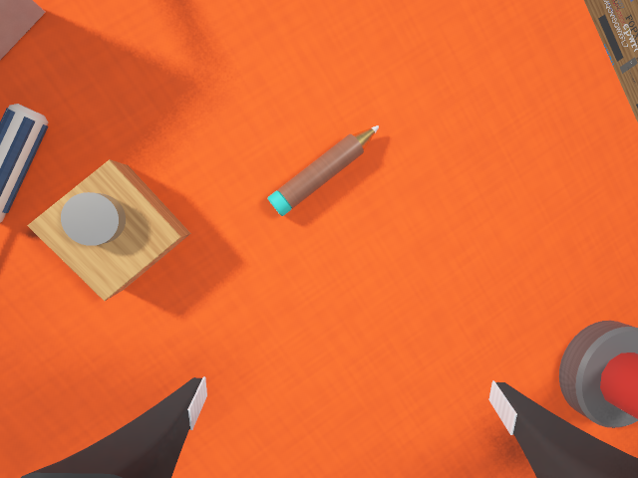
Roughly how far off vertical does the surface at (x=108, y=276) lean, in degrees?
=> 90
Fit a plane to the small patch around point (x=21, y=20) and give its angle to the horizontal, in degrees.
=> 72
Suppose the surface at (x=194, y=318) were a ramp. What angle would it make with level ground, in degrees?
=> 0
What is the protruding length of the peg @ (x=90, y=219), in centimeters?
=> 1
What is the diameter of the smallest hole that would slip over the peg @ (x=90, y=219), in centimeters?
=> 3
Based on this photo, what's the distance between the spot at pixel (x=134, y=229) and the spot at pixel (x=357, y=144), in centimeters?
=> 16
